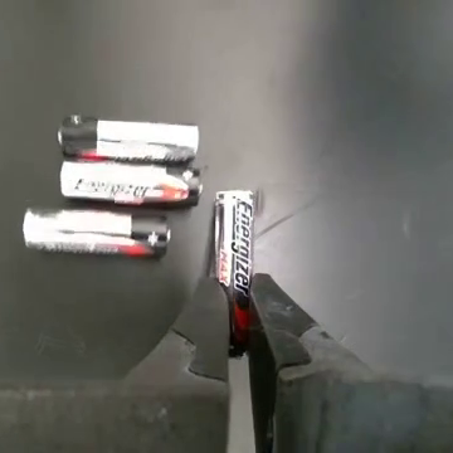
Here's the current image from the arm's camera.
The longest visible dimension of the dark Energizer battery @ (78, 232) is 2.0 inches.
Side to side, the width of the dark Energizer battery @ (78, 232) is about 0.6 inches.
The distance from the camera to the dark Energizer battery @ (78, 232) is 5.6 inches.
